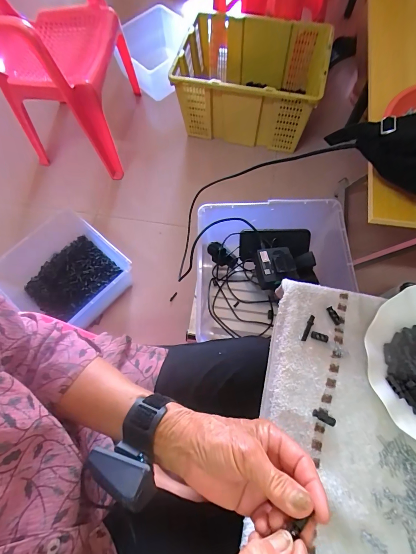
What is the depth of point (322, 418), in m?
0.33
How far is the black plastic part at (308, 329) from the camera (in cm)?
37.0
